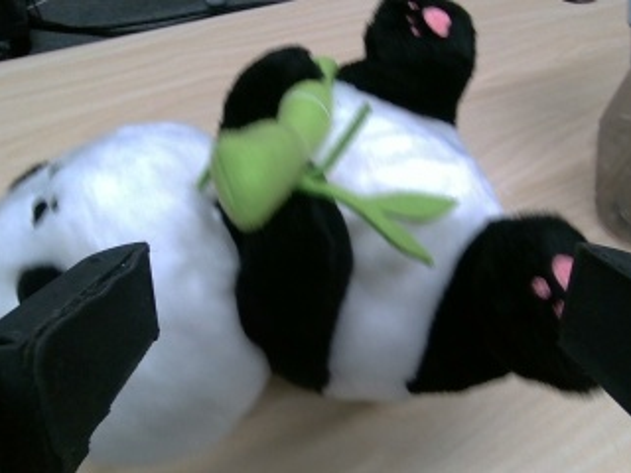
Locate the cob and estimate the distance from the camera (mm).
Not found

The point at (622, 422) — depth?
199mm

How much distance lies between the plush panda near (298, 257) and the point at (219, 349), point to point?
40mm

